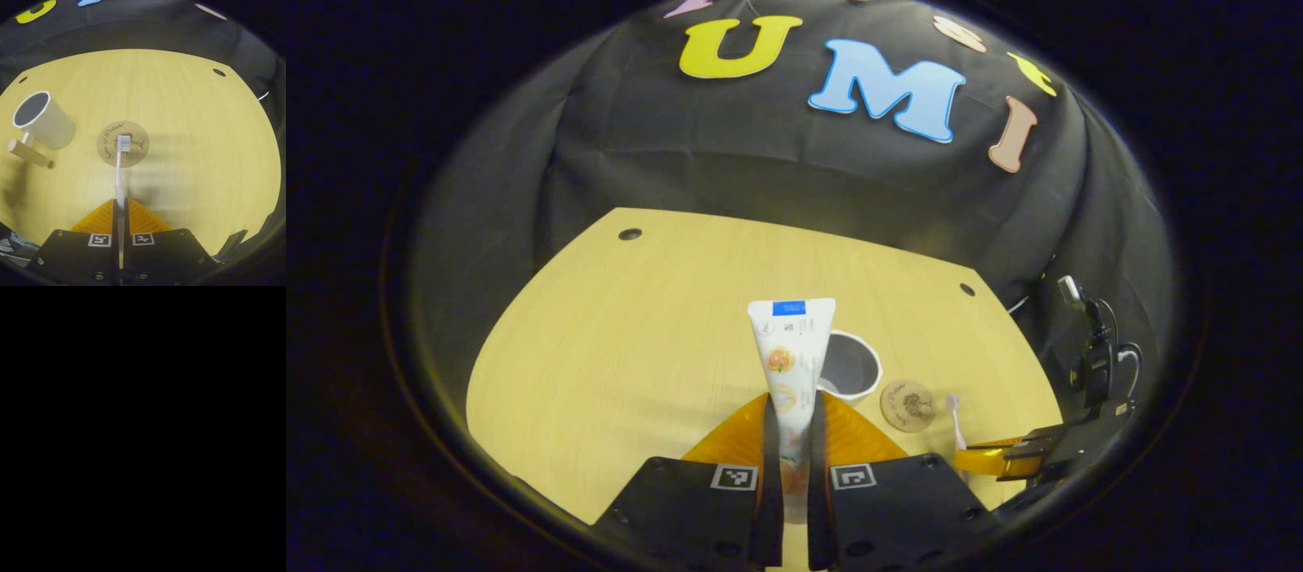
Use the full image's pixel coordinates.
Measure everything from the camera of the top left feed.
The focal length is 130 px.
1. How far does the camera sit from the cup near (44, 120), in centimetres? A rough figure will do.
Roughly 12 cm.
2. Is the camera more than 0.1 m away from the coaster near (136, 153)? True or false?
True.
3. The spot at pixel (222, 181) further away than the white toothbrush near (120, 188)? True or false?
True.
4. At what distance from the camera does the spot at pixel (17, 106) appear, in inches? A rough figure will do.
Roughly 8 in.
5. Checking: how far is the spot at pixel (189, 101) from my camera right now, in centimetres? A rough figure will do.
Roughly 25 cm.
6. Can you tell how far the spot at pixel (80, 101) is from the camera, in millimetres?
Roughly 226 mm.
